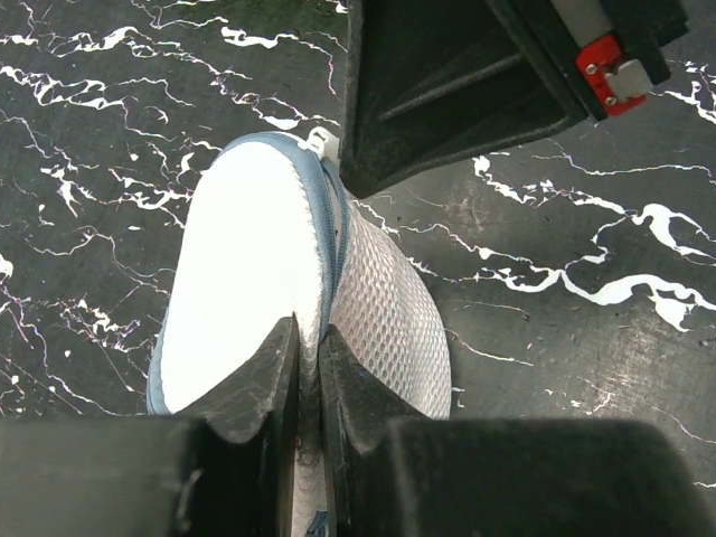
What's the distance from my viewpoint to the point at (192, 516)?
Roughly 3.8 centimeters.
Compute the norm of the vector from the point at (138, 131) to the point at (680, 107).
Roughly 36.2 centimeters.
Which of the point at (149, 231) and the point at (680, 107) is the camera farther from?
The point at (149, 231).
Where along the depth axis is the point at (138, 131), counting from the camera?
Roughly 36.4 centimeters.
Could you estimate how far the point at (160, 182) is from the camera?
Roughly 34.8 centimeters.
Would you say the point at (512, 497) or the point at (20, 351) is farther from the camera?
The point at (20, 351).
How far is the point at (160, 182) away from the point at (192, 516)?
Roughly 34.8 centimeters.
